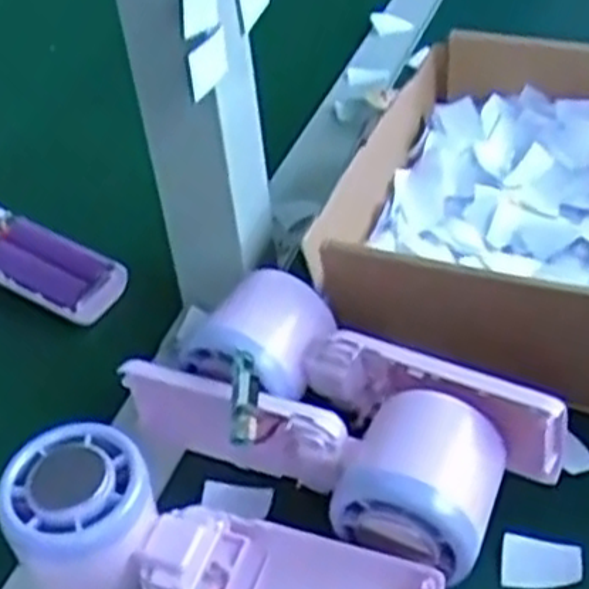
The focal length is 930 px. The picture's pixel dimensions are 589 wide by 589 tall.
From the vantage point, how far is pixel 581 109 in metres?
0.522

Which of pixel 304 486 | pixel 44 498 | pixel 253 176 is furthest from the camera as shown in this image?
pixel 253 176

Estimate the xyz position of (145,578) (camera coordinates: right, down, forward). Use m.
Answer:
(-0.055, 0.104, 0.350)

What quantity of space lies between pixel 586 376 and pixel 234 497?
16.0 centimetres

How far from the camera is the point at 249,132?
1.425ft

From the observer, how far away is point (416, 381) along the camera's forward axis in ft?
1.240

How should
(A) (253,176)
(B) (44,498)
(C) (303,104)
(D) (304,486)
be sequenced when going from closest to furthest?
(B) (44,498)
(D) (304,486)
(A) (253,176)
(C) (303,104)

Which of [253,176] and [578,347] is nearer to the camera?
[578,347]

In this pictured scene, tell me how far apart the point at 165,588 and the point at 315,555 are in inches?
2.22

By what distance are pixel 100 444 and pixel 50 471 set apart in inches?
0.82

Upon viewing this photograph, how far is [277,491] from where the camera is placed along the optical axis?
15.90 inches

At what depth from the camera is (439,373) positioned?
0.375 m

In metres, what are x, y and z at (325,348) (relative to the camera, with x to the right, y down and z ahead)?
(0.013, 0.023, 0.400)

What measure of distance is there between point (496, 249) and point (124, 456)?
0.730 ft

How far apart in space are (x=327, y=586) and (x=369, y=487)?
4.0cm

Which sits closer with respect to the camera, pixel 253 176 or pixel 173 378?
pixel 173 378

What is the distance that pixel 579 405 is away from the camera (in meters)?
0.421

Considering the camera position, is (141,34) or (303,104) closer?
(141,34)

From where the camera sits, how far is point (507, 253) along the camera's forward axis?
0.475m

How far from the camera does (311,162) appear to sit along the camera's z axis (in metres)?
0.623

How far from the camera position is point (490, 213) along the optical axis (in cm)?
48.6

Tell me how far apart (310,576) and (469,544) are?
5.9 centimetres

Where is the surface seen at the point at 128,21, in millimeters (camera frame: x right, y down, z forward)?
(-68, -112, 373)
